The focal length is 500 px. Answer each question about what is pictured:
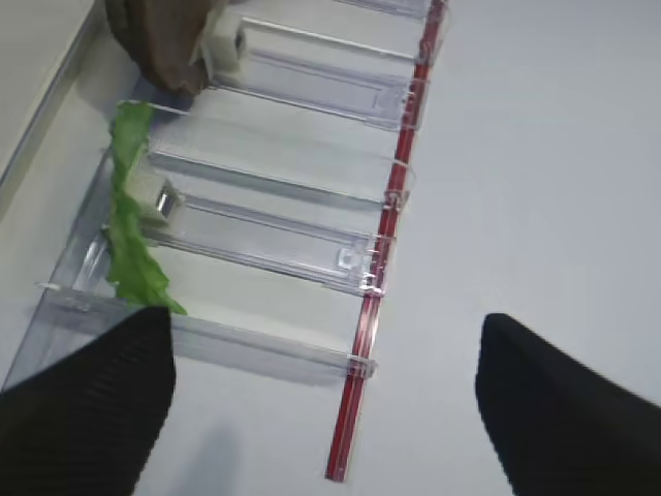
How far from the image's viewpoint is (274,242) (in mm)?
311

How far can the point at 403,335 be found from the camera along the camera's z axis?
0.297 m

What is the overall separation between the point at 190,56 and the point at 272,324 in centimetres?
16.8

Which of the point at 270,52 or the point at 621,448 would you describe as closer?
the point at 621,448

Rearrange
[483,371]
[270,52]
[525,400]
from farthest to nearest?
[270,52] → [483,371] → [525,400]

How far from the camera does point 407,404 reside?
0.284m

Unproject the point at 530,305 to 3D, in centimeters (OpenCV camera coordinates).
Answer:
(12.0, 4.4, 30.8)

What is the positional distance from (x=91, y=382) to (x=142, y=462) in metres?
0.032

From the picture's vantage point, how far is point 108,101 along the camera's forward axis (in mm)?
338

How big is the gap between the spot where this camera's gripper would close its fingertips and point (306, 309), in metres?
0.178

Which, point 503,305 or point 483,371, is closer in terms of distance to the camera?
point 483,371

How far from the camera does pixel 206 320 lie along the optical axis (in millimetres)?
293

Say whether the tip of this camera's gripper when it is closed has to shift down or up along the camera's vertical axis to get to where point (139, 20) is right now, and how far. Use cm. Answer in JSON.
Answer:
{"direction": "up", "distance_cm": 13.4}

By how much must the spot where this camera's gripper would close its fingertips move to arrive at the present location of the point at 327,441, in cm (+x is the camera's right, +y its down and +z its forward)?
(-0.3, 8.8, 15.2)

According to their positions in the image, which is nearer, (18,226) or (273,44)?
(18,226)

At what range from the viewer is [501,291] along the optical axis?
0.310 metres

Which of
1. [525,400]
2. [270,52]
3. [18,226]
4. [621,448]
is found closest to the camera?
[621,448]

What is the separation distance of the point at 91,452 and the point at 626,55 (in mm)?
425

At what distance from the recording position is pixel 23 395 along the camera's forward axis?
0.255 ft

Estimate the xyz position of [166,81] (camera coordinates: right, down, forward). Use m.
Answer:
(-0.095, -0.086, 0.289)

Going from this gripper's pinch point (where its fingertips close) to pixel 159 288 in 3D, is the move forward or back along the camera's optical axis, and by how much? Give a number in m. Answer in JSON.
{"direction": "forward", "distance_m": 0.105}

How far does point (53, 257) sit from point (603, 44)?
1.331 ft

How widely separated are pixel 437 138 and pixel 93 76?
237 millimetres

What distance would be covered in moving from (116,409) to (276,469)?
19.8cm

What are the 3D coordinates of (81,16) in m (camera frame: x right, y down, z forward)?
(-0.176, -0.151, 0.356)

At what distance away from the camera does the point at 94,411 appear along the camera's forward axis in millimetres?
85

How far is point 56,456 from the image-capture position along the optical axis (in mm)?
72
